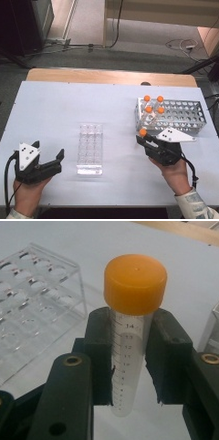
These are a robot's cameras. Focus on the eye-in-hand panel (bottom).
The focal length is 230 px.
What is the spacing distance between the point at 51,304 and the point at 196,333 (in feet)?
0.528

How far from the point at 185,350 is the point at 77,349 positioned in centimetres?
3.9

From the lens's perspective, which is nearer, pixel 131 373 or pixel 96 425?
pixel 131 373

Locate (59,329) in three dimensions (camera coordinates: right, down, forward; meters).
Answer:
(-0.058, -0.001, 0.260)

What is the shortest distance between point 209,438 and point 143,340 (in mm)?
38

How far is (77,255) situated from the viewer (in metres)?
0.370

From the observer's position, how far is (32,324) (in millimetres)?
220

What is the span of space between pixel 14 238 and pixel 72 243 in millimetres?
117

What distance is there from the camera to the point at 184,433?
0.180 metres

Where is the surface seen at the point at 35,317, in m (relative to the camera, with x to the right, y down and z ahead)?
(-0.072, -0.013, 0.221)

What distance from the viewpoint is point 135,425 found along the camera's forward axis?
187 mm

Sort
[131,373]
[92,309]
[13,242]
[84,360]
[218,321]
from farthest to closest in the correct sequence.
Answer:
[13,242] > [92,309] > [218,321] > [131,373] > [84,360]

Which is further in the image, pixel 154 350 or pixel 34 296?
pixel 34 296

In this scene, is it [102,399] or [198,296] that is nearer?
[102,399]

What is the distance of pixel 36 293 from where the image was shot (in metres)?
0.200

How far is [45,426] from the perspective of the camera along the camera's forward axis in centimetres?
4.8

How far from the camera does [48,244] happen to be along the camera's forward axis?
400mm

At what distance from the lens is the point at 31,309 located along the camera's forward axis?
8.48 inches

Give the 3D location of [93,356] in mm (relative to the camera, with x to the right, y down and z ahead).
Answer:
(-5, 9, 76)

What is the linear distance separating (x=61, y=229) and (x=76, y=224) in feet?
0.116

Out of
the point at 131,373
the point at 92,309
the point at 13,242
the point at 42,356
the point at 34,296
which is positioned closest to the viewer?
the point at 131,373

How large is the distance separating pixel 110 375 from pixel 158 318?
3.0 centimetres

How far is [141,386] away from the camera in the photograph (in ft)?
0.689
